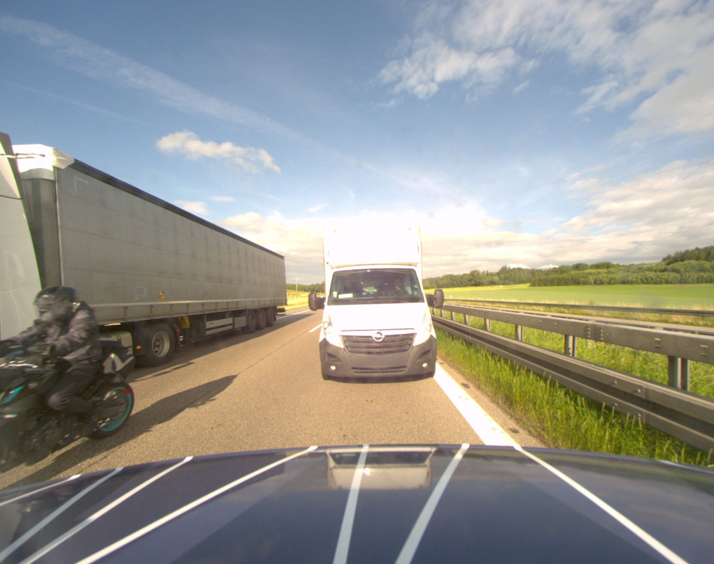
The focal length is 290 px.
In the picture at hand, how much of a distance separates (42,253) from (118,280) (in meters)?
1.26

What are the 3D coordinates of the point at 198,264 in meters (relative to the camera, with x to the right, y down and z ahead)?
(-4.60, -0.50, 8.79)

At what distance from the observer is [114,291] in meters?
5.77

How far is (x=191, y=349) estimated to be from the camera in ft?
28.7

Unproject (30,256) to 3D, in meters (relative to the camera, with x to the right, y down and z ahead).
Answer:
(-4.74, -0.36, 4.47)

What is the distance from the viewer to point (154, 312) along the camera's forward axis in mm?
6818

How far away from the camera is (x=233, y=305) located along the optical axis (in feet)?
35.5

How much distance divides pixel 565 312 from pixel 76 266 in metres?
28.2

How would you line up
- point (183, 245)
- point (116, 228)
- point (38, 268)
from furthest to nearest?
point (183, 245) > point (116, 228) > point (38, 268)

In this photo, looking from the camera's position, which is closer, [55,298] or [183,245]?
[55,298]

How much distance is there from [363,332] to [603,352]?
3.03 metres

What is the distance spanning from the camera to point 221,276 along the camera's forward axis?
33.0 feet

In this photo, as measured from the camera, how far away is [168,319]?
7256mm

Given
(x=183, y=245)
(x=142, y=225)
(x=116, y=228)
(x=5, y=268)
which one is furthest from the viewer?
(x=183, y=245)

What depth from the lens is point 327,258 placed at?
272 inches

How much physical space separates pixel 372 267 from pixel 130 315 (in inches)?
196

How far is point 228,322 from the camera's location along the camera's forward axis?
10539 millimetres

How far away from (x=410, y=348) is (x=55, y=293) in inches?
223

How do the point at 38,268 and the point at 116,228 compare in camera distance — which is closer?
the point at 38,268

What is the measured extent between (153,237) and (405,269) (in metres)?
5.84

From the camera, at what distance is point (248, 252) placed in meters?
12.8

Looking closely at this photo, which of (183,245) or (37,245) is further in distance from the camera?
(183,245)

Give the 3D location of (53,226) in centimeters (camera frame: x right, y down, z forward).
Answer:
(-472, -85, 480)
